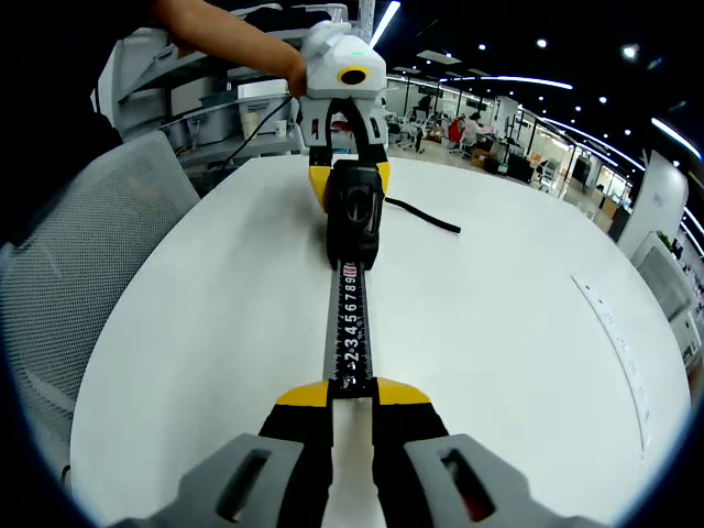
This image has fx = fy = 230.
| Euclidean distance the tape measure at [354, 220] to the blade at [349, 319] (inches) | 3.1 |
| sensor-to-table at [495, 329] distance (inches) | 6.6 |
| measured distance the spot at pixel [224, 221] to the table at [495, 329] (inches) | 12.8 |
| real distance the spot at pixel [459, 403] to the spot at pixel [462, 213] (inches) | 11.2 |
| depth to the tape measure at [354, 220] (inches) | 7.3 |
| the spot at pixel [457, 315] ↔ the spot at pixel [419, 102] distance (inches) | 249.4 |
